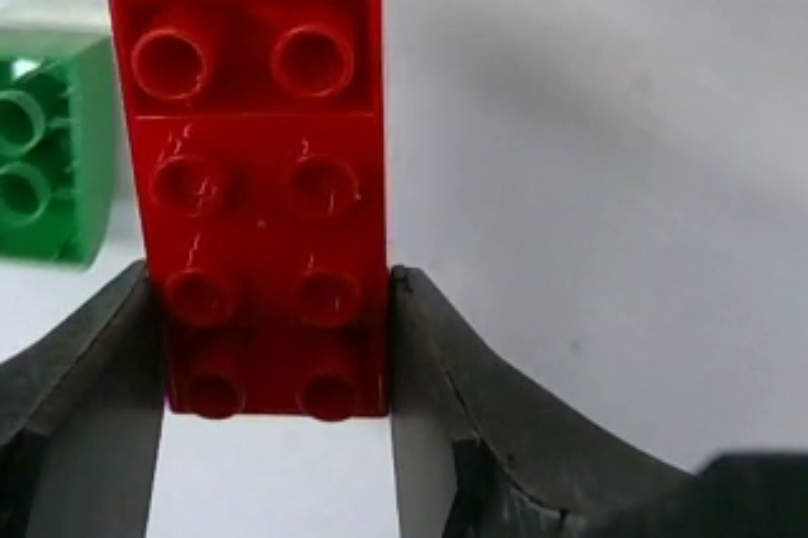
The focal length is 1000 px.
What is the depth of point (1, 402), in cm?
9.0
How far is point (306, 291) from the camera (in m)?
0.14
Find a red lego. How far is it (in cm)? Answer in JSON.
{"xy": [248, 170], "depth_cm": 13.1}
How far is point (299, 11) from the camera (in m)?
0.12
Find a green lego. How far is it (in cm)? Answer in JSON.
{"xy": [21, 175], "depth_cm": 21.2}
